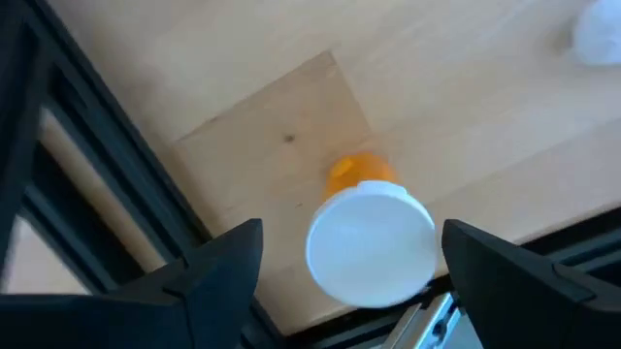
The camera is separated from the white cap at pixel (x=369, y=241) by 118 mm.
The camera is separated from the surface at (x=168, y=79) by 159 mm.
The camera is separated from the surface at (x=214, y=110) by 165 mm.
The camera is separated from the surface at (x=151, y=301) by 56 mm.
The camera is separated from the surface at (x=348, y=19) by 151 mm.
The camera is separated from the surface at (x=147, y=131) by 168 mm.
